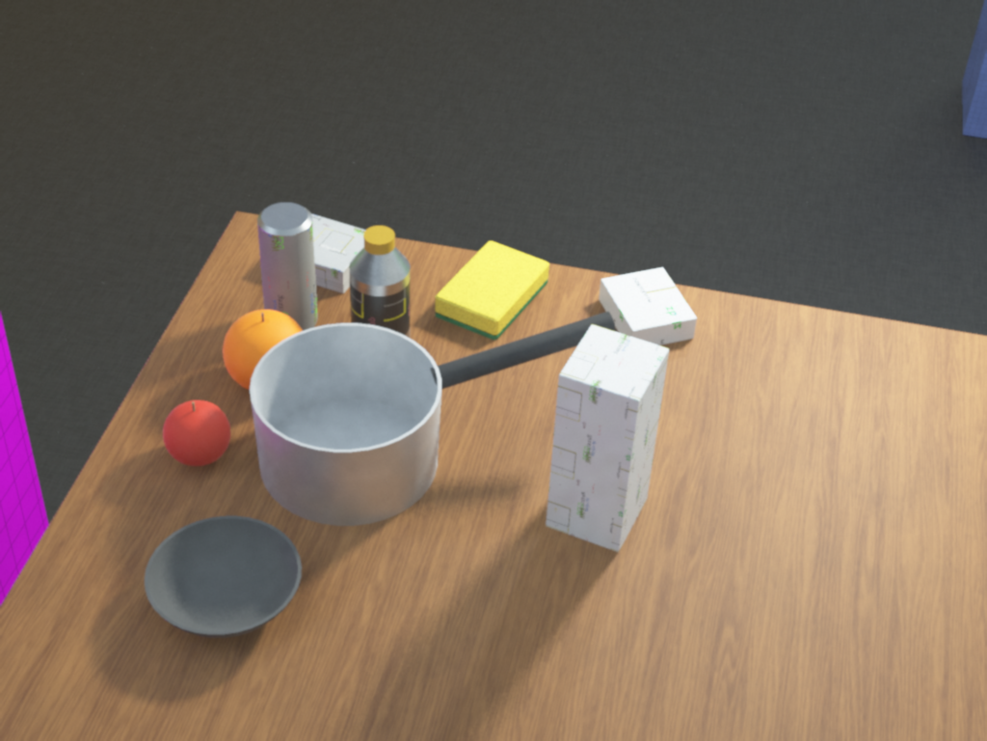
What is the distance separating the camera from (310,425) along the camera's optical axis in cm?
147.1

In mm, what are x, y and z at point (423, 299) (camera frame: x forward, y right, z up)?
(1624, -73, 74)

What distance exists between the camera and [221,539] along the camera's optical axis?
1.34 meters

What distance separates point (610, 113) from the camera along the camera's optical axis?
3.15 metres

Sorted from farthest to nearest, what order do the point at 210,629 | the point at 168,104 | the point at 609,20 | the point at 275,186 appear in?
the point at 609,20
the point at 168,104
the point at 275,186
the point at 210,629

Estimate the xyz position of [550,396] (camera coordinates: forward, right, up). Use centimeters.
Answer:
(152.0, 5.6, -2.5)

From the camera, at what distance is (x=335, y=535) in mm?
1374

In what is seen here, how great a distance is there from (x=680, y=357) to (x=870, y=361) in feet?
0.64

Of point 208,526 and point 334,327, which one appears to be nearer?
point 208,526

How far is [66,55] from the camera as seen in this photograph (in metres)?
3.24

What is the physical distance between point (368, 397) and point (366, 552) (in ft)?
0.63

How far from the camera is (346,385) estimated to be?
1.49 metres

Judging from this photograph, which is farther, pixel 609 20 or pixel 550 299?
pixel 609 20

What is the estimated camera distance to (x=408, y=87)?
10.471ft

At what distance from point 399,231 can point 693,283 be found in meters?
0.54

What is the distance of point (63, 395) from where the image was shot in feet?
8.10

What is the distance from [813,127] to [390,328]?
71.64 inches
